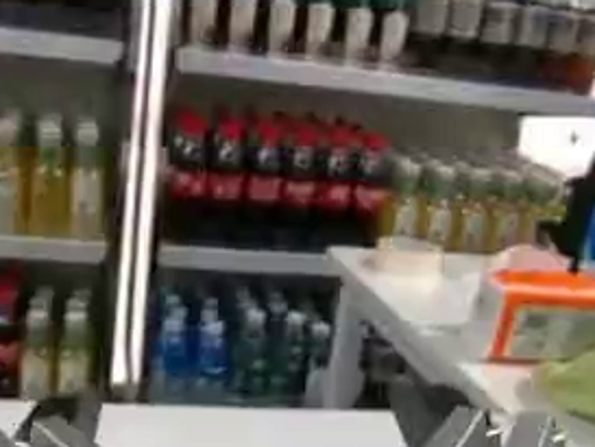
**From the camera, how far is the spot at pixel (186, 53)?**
125.4 cm

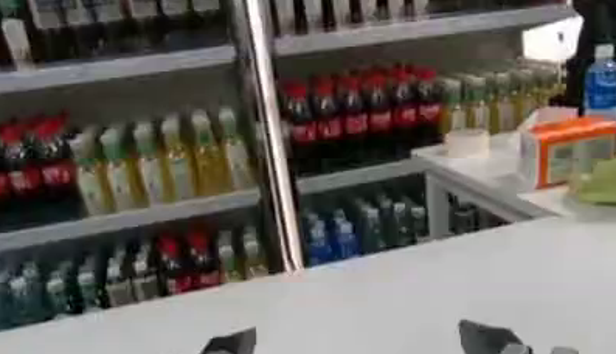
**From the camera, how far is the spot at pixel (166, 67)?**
128.6 cm

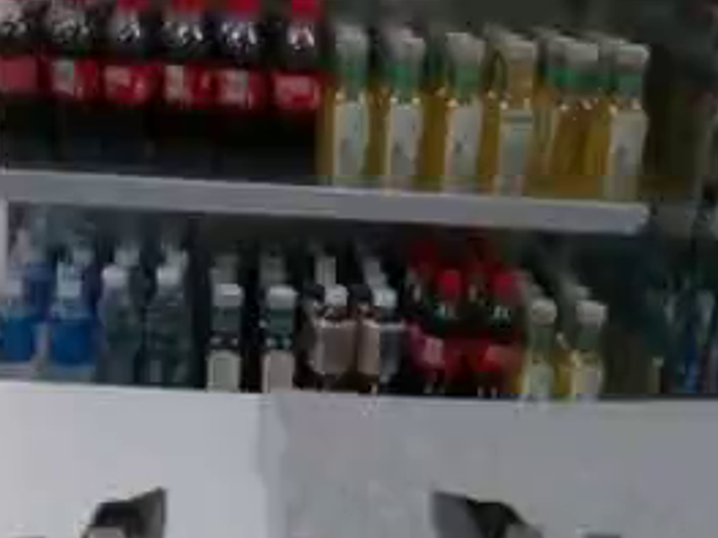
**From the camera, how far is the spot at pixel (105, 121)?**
114.0 cm

